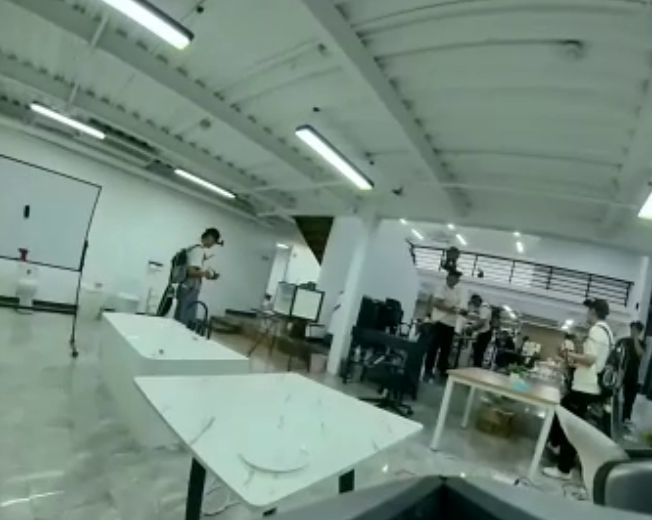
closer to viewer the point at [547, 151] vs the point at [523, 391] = point at [523, 391]
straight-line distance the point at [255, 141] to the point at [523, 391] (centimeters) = 402
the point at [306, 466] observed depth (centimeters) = 57
